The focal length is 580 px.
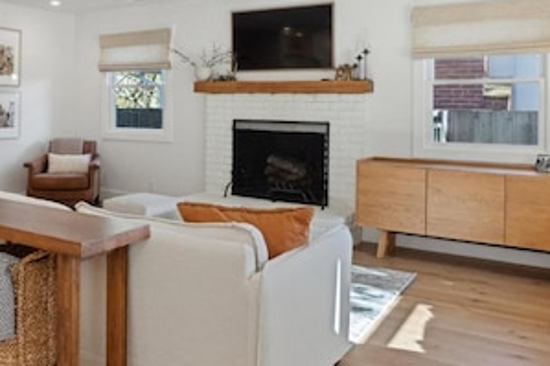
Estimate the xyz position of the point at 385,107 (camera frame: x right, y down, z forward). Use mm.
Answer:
(934, -686, 5330)

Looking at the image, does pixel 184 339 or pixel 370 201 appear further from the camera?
pixel 370 201

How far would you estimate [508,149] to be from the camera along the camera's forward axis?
5.02 meters

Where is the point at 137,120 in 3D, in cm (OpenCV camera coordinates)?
(-165, -74, 667)

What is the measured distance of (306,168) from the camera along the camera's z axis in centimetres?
569

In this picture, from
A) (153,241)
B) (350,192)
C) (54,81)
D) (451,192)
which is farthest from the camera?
(54,81)

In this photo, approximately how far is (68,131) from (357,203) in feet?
12.7

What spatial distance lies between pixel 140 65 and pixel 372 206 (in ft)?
10.2

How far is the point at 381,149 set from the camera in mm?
5383

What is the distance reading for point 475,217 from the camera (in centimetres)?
458

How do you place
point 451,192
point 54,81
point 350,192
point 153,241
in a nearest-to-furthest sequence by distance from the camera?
point 153,241
point 451,192
point 350,192
point 54,81

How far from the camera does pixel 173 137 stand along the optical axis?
639cm

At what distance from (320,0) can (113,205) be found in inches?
109

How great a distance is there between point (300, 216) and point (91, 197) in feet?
13.5

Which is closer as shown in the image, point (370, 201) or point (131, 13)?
point (370, 201)

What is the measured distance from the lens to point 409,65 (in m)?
5.22

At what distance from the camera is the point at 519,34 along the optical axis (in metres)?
4.78

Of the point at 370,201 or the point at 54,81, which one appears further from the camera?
the point at 54,81

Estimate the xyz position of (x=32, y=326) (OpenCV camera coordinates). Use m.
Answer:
(-0.95, 0.57, 2.20)

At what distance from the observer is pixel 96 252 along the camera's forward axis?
194cm

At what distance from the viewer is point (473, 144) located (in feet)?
16.9

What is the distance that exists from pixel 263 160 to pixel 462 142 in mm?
1793

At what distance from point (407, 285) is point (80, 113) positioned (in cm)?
455
